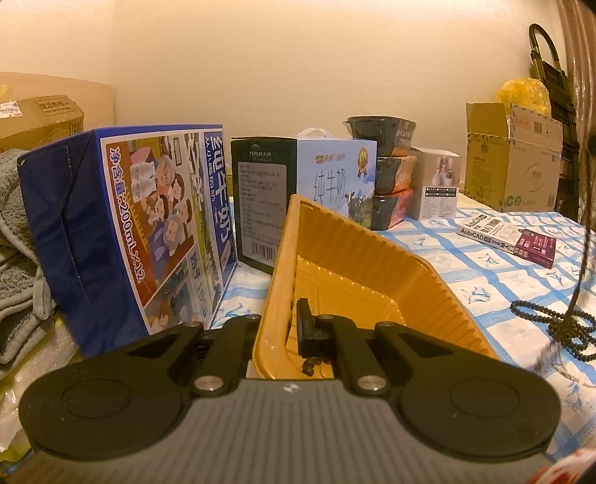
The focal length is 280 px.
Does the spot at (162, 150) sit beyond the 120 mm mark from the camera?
Yes.
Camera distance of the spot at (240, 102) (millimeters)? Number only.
1094
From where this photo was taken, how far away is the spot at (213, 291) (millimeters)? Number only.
319
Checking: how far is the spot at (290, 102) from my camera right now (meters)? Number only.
1.10
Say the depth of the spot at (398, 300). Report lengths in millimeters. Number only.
341
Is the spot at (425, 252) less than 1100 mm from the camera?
Yes.
